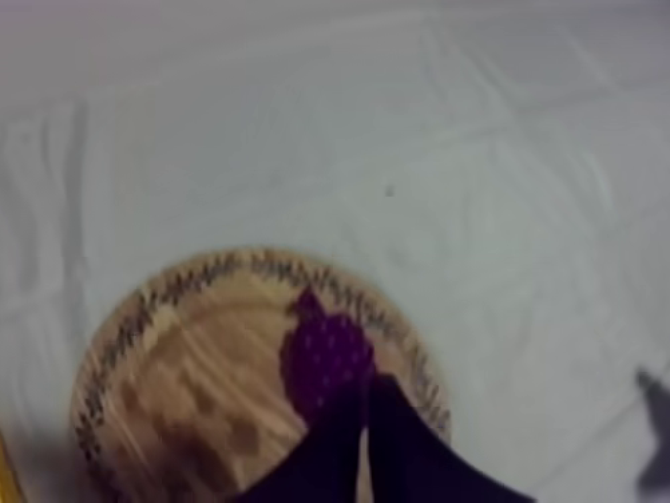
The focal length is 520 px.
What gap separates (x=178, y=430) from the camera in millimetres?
409

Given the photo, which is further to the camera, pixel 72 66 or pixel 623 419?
pixel 72 66

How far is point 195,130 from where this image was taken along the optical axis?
0.532m

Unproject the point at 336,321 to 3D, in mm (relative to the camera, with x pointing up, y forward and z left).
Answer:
(-62, 456, -1)

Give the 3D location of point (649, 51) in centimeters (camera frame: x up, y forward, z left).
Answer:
(31.7, 65.9, -49.0)

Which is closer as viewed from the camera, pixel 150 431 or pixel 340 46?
pixel 150 431

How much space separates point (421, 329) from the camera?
464 millimetres

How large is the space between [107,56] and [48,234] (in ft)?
0.773

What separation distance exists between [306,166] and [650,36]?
2.038 ft

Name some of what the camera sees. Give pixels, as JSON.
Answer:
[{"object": "grapes", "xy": [325, 357]}]

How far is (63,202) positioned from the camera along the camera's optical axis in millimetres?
487

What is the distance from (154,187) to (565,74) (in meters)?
0.528

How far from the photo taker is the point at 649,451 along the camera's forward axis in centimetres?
42.9

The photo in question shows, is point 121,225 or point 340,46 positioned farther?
point 340,46

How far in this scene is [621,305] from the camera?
0.488 metres

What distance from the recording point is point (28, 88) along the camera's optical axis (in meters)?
0.532

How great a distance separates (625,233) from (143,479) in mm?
555

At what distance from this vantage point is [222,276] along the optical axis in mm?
468
